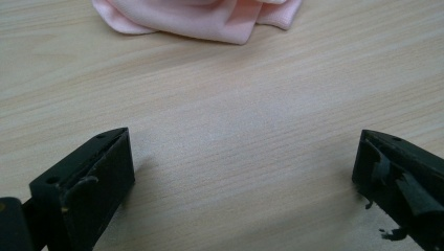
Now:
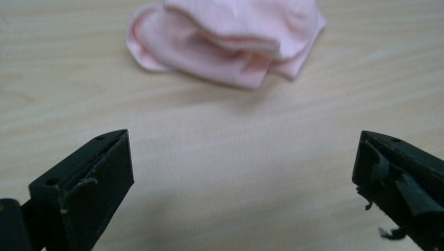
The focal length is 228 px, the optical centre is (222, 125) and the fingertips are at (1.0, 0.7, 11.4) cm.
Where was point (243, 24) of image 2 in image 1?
out of view
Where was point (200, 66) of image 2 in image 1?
[180, 23]
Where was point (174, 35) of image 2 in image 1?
out of view
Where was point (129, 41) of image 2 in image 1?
[96, 2]
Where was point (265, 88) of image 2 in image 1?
[254, 41]
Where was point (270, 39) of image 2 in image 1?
out of view
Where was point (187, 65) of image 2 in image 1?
[166, 24]
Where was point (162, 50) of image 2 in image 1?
[136, 9]
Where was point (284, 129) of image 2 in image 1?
[278, 83]
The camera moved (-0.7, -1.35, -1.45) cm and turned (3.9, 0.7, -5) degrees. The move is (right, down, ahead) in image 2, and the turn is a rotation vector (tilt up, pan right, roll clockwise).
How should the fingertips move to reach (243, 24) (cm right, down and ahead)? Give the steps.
Match in image 1: out of view, so can't triangulate
Depth by eye: about 12.8 cm
Right of the camera = (x - centre x) * depth / focal length = (243 - 222) * 12.8 / 228 = 1.2 cm
Down from the camera = (y - centre y) * depth / focal length = (24 - 125) * 12.8 / 228 = -5.7 cm
From the fingertips = (right, down, depth) - fingertips = (1.2, -5.7, 12.8) - (1.0, 0.7, 11.4) = (0.2, -6.4, 1.4) cm
Between the fingers? no
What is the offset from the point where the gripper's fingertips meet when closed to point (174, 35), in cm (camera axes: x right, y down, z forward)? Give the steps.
Match in image 1: out of view, so can't triangulate
Depth by eye: about 14.2 cm
Right of the camera = (x - centre x) * depth / focal length = (174 - 222) * 14.2 / 228 = -3.0 cm
Down from the camera = (y - centre y) * depth / focal length = (35 - 125) * 14.2 / 228 = -5.6 cm
From the fingertips = (right, down, depth) - fingertips = (-3.0, -5.6, 14.2) - (1.0, 0.7, 11.4) = (-4.0, -6.3, 2.8) cm
Between the fingers? no
